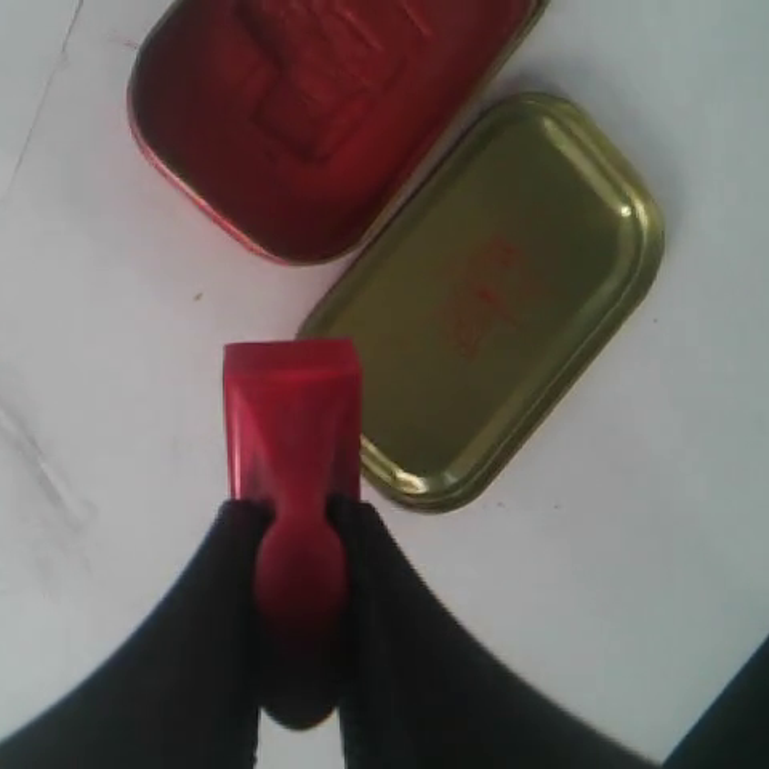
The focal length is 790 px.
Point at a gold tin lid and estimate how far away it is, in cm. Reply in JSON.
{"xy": [518, 260], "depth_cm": 26.9}
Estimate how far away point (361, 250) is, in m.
0.255
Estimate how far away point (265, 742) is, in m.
0.261
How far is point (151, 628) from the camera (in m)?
0.081
